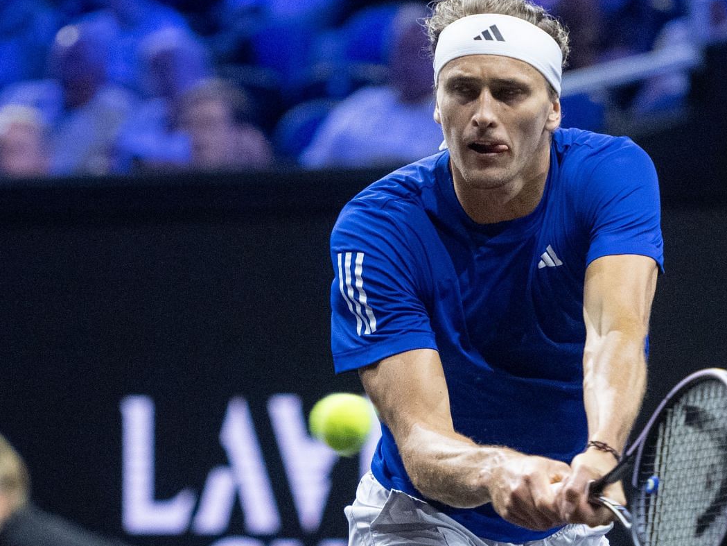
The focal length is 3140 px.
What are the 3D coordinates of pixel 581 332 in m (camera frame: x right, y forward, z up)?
(0.45, 6.43, -0.12)

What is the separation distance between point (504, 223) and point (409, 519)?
645 mm

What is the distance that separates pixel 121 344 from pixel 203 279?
12.2 inches

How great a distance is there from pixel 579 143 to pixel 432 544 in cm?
90

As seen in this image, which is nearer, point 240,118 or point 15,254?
point 15,254

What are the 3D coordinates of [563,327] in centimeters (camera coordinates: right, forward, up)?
(41, 637, -11)

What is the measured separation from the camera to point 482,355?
20.9ft

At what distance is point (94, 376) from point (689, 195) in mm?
1842

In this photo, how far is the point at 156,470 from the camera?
914 centimetres

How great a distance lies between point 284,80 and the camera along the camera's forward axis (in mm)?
14236

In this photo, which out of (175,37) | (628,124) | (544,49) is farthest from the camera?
(175,37)

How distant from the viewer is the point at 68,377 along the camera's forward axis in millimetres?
9253

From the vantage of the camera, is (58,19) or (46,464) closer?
(46,464)

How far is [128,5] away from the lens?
49.0 ft

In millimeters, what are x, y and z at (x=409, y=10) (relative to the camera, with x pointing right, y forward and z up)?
(185, 12690, 1059)

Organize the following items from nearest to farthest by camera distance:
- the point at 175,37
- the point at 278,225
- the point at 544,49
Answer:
the point at 544,49, the point at 278,225, the point at 175,37

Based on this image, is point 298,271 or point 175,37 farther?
point 175,37

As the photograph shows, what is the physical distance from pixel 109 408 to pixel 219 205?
688mm

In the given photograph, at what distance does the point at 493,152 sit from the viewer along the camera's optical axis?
19.6ft

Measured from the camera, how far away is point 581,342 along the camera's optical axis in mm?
6450

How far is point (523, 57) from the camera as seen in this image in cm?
606

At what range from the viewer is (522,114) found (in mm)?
6036

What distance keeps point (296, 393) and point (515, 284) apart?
2838 mm
